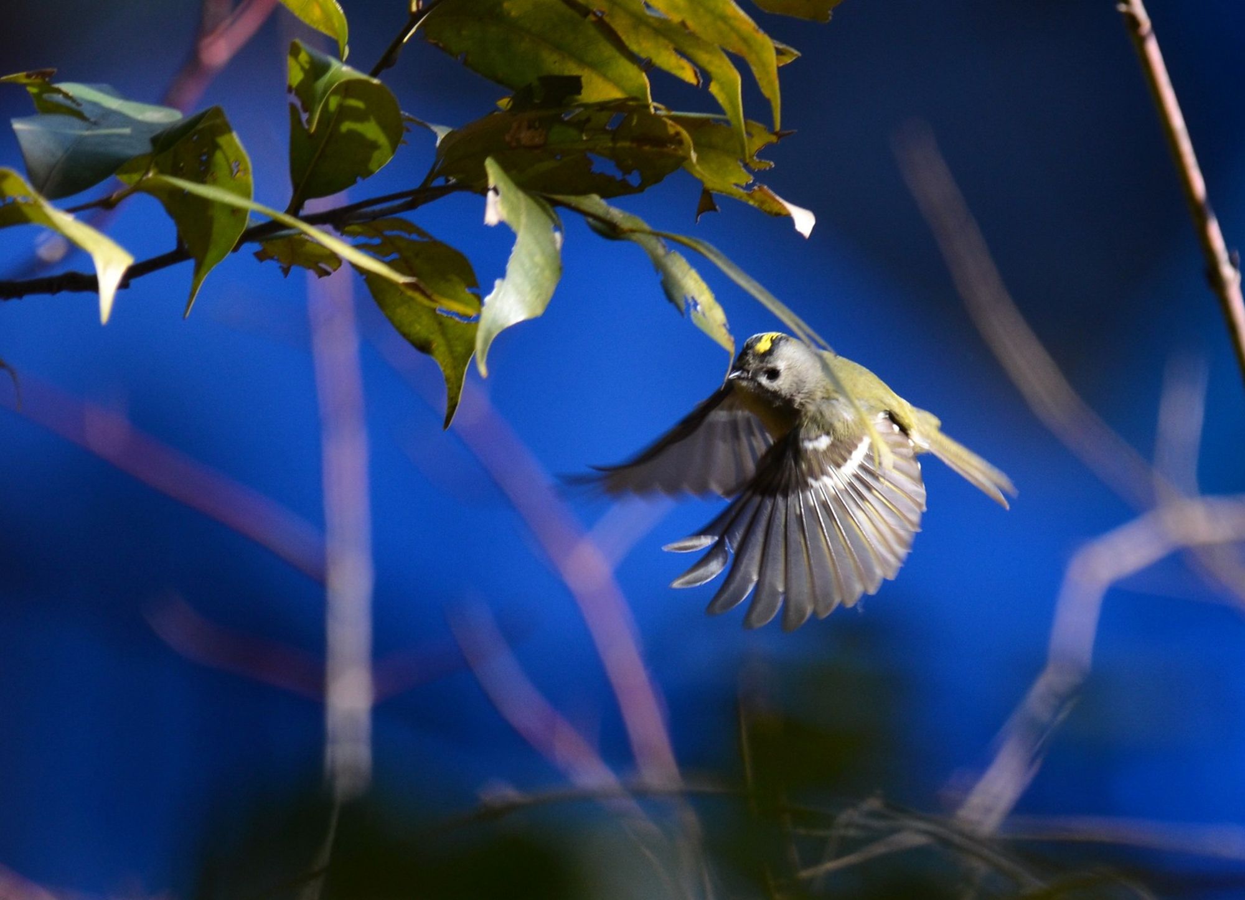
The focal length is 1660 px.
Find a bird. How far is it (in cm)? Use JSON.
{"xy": [800, 480], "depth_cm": 35.1}
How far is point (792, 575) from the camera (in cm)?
33.1
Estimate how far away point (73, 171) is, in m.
0.206
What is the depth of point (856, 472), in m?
0.353
